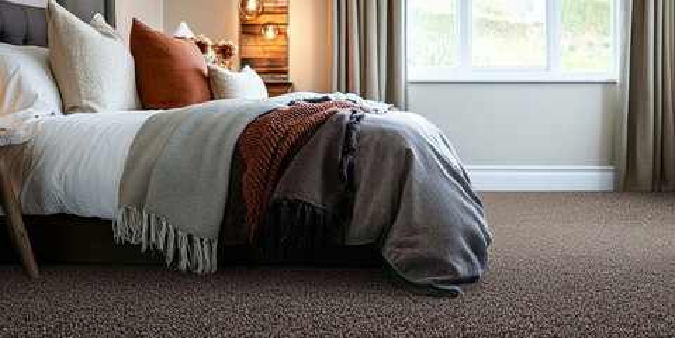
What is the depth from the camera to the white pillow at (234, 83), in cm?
410.9
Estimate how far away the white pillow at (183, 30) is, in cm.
503.5
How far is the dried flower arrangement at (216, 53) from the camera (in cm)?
510.4
